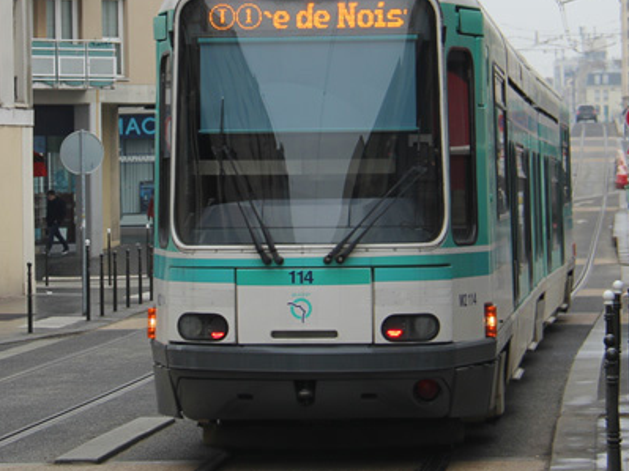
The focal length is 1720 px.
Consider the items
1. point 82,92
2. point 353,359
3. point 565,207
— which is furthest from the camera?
point 82,92

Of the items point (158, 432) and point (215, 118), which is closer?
point (215, 118)

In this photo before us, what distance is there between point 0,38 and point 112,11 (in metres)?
17.0

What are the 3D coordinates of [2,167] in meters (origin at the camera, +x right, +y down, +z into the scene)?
(-6.57, -1.42, 35.97)

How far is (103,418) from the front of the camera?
15072mm

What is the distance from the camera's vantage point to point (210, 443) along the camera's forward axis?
1274cm

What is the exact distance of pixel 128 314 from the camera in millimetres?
29582

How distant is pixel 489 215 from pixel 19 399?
6688 mm

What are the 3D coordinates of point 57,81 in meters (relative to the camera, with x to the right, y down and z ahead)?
(-7.25, -4.35, 48.11)

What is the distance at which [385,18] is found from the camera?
11398mm

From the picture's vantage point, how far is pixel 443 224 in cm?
1128

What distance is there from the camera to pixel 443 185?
37.2 feet

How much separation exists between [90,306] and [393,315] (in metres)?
19.6

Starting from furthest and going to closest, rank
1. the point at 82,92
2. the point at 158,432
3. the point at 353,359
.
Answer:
the point at 82,92
the point at 158,432
the point at 353,359

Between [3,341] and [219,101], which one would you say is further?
[3,341]

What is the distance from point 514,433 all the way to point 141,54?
40087 mm

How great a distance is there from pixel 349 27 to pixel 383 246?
1483mm

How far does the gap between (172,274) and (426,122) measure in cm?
195

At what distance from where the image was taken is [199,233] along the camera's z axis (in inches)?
447

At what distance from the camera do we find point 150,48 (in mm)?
52465

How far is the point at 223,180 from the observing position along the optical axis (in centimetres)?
1134

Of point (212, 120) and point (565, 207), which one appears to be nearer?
point (212, 120)

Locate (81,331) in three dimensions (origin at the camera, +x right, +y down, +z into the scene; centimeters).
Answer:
(-363, 149, 2674)
